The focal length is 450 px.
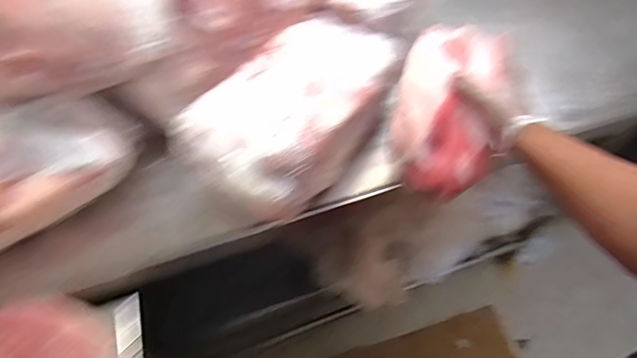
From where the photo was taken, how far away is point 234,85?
59.8cm

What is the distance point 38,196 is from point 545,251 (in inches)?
54.02

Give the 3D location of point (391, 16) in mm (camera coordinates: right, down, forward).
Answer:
(120, -264, 708)

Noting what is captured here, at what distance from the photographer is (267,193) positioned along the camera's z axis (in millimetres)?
540

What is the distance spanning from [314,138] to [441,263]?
2.199 feet

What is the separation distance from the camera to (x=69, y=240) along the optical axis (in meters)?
0.651

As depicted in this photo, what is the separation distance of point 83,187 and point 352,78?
0.379 metres

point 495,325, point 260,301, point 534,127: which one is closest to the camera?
point 534,127

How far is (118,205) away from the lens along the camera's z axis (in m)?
0.678

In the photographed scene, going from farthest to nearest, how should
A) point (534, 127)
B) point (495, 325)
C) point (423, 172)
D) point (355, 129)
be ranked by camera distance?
point (495, 325), point (355, 129), point (423, 172), point (534, 127)

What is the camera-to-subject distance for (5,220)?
1.965 feet

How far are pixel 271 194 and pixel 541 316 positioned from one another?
1267mm

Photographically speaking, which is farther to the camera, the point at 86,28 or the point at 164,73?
the point at 164,73

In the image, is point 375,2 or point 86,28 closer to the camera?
point 86,28

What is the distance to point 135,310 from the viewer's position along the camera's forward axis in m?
0.635

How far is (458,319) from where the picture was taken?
1.351m

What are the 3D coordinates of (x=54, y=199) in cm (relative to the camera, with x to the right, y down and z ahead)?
(-32.7, 2.5, 61.2)

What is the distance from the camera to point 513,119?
556 mm

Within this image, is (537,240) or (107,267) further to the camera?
(537,240)

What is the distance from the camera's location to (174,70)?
672mm

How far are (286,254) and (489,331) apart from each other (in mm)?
757

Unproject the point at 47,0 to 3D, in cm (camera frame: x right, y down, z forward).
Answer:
(-29.8, -20.0, 53.9)

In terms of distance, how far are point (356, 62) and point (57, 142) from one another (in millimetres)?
399
